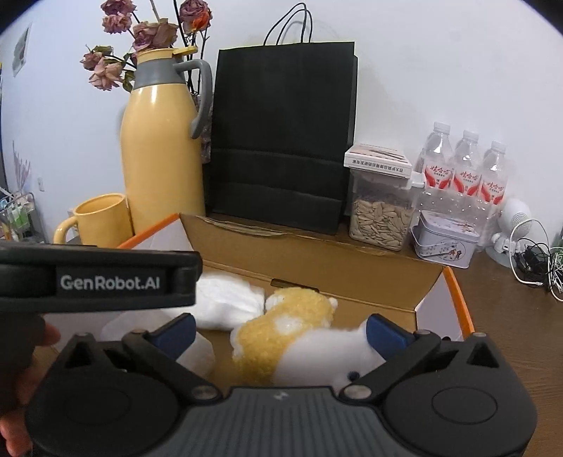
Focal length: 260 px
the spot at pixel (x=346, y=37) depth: 365 mm
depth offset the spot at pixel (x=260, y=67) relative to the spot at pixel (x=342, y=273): 80 mm
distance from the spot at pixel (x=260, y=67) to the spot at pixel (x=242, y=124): 111 mm
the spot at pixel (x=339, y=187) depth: 406 mm
